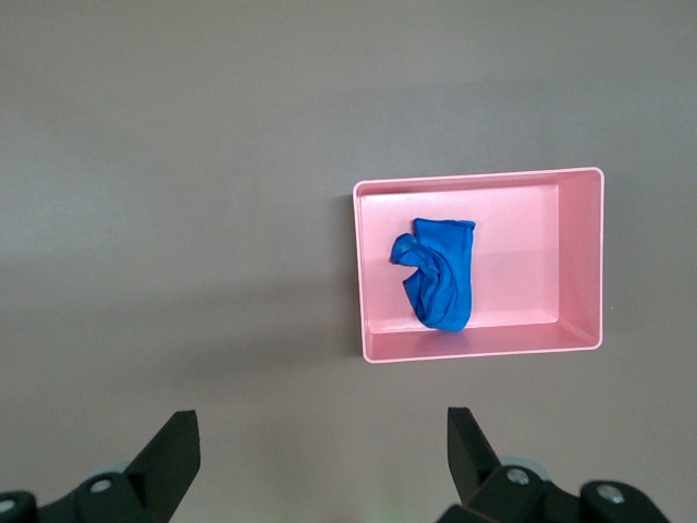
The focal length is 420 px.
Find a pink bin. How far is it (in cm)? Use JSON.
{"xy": [538, 233], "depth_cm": 63.7}
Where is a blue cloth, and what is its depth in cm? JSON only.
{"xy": [439, 245], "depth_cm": 60.6}
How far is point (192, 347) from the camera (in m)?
0.669
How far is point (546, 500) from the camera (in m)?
0.099
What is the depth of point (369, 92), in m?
0.616
